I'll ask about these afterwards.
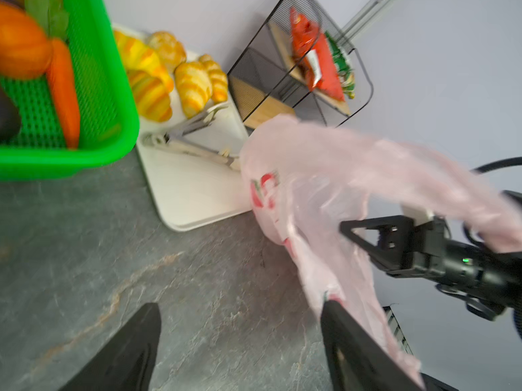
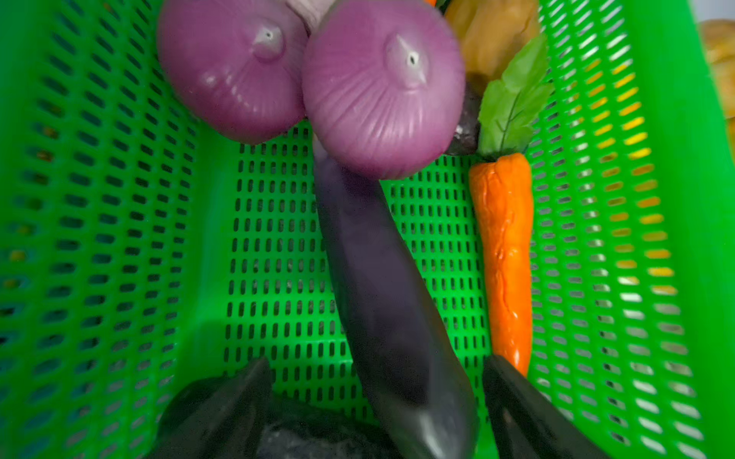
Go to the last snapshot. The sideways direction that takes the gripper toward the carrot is right.
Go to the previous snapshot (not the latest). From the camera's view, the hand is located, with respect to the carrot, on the right.
